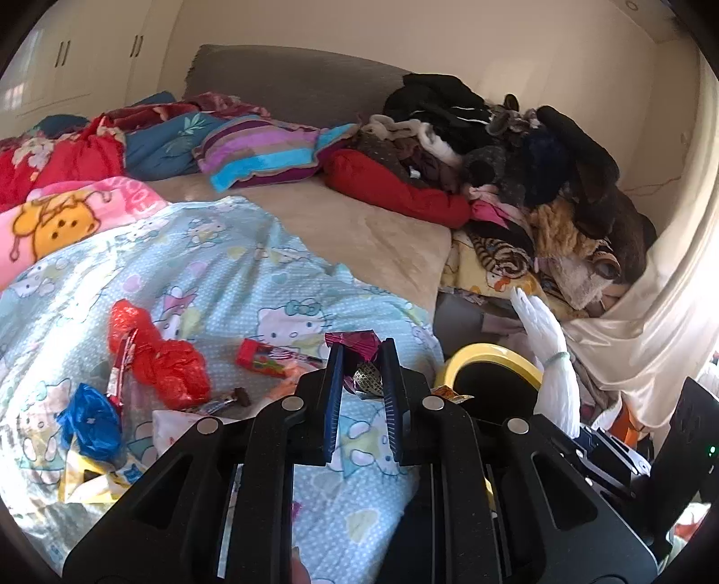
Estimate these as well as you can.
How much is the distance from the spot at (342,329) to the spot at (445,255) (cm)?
~54.9 centimeters
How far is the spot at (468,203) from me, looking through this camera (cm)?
~91.8 centimeters
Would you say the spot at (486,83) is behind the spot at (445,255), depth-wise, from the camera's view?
yes
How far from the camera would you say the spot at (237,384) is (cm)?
~25.5 centimeters
